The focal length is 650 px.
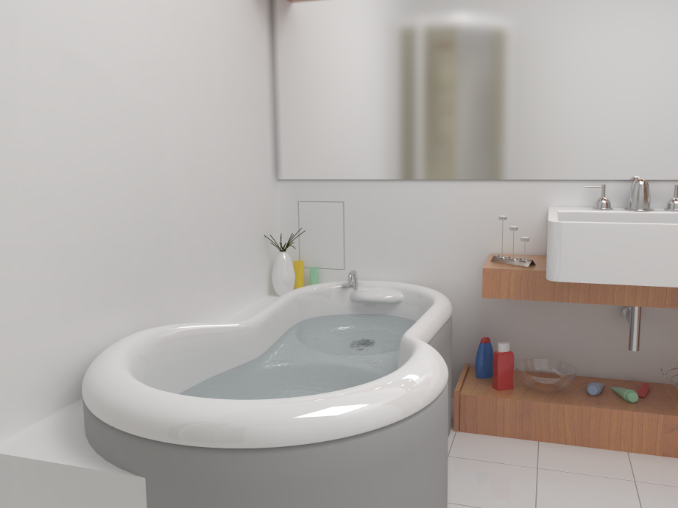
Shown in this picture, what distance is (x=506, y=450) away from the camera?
2.60m

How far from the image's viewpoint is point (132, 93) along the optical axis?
2.08 m

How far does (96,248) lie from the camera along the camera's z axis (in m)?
1.95

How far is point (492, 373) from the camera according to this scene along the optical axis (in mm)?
2920

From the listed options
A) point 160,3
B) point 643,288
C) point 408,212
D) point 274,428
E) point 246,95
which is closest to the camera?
point 274,428

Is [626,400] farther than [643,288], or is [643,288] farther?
[626,400]

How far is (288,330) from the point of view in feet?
8.97

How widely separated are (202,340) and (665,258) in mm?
1600

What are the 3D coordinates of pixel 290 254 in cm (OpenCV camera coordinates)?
(-24, 0, 326)

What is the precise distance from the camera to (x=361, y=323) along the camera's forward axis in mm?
2855

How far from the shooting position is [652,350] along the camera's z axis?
2.82 meters

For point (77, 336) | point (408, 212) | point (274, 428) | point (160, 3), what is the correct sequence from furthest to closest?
1. point (408, 212)
2. point (160, 3)
3. point (77, 336)
4. point (274, 428)

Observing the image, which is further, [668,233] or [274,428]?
[668,233]

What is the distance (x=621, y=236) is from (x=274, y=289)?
1.56 m

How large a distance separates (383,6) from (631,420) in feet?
6.65

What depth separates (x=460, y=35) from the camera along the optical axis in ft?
9.31

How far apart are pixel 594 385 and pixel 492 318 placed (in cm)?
52

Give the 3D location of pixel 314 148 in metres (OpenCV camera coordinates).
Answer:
(-0.12, -0.51, 3.13)

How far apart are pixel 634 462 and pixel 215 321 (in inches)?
67.4

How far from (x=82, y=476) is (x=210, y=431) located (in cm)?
37

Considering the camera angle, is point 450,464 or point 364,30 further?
point 364,30

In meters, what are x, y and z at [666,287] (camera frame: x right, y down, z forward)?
(1.21, 0.13, 2.43)

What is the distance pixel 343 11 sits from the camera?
2.97 metres
